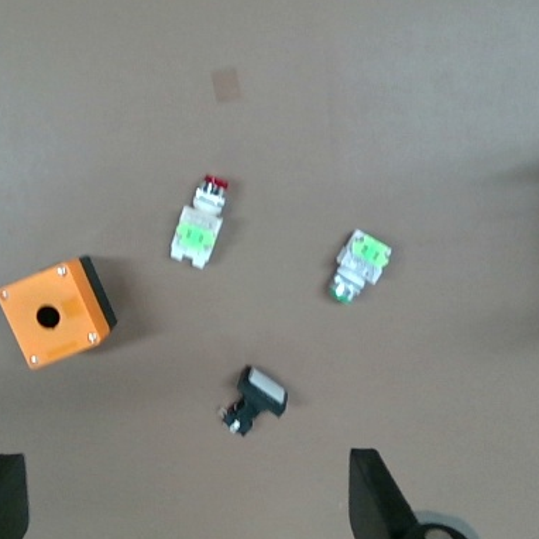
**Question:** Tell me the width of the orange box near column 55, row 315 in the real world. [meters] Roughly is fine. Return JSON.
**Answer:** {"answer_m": 0.09}

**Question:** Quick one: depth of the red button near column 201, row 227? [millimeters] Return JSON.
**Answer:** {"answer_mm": 496}

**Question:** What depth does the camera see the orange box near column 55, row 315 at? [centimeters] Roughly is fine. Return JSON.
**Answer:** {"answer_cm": 49}

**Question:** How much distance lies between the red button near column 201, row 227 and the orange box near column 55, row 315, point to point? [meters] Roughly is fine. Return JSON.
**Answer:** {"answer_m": 0.15}

